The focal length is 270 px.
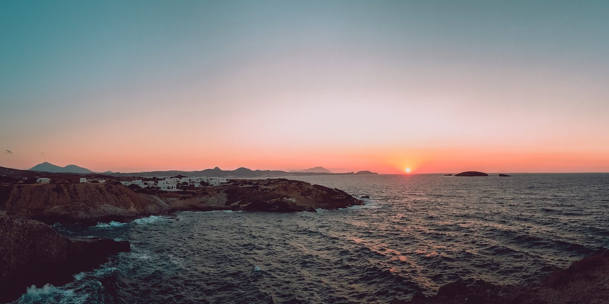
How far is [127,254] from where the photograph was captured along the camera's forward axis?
35.0 m

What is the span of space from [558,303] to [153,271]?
34268 mm

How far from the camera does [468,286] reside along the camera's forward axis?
23406mm

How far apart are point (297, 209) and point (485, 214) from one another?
1765 inches

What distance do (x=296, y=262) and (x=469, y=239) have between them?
2620 cm

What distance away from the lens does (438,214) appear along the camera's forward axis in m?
64.5

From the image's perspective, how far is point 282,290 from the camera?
25172 mm

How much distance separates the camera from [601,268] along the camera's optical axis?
806 inches

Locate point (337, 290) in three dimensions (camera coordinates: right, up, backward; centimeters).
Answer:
(300, -1263, -2478)

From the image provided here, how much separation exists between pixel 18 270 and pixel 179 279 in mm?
13123

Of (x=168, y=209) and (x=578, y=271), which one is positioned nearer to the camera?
(x=578, y=271)

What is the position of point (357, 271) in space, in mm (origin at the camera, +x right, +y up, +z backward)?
(5648, -12865, -29156)

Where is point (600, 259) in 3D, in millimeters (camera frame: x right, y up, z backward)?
(23858, -8710, -21969)

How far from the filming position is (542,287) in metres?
20.1

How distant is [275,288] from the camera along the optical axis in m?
25.6

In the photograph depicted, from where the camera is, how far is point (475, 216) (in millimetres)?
58094

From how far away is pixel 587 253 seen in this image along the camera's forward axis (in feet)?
98.4

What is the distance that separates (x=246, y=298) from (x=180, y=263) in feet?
41.9

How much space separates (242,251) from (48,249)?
20032 millimetres

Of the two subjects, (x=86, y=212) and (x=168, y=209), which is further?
(x=168, y=209)

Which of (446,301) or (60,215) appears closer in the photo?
(446,301)

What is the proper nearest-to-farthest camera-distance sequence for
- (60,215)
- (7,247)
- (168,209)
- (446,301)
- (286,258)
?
(446,301)
(7,247)
(286,258)
(60,215)
(168,209)

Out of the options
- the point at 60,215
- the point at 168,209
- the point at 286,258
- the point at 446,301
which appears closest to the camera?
the point at 446,301
